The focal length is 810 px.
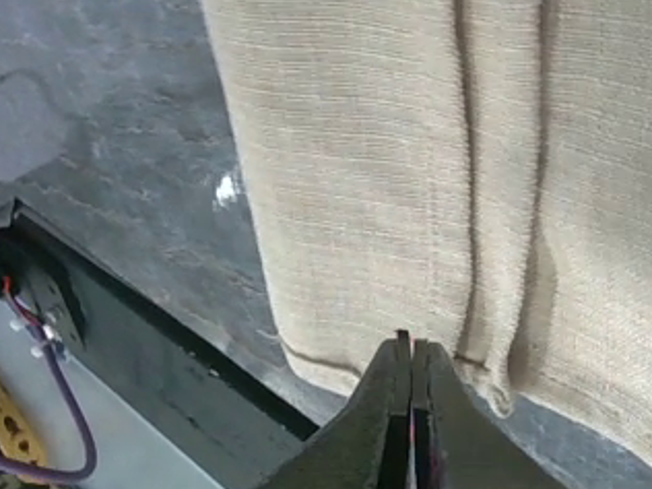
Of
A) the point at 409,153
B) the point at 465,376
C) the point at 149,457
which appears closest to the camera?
the point at 409,153

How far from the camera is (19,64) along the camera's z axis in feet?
1.172

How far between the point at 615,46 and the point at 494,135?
0.034 meters

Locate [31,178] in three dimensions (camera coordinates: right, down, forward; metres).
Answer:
(-0.149, -0.034, 0.432)

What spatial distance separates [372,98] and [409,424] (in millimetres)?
94

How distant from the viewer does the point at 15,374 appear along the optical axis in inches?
31.31

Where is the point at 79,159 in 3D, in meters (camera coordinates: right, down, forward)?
(-0.107, -0.037, 0.368)

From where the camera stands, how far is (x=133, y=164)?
1.068 ft

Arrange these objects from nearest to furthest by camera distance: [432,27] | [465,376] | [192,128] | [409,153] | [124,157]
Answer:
[432,27] < [409,153] < [465,376] < [192,128] < [124,157]

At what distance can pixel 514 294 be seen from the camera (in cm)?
18.5

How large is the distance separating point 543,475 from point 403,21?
0.105m

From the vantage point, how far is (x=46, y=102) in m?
0.358

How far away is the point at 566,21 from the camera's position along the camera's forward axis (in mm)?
143

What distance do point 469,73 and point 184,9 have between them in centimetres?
10.8

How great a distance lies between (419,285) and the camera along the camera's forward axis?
0.208 m

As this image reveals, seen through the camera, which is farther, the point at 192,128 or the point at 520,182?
the point at 192,128

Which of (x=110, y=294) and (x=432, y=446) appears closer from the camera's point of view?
(x=432, y=446)

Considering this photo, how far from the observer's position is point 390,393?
0.115m

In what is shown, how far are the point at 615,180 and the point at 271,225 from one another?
0.100 meters

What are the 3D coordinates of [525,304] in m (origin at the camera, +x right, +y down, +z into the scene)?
(0.048, 0.014, 0.190)

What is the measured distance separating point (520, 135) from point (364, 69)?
3.9cm

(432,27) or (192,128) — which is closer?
(432,27)

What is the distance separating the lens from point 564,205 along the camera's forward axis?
166 mm
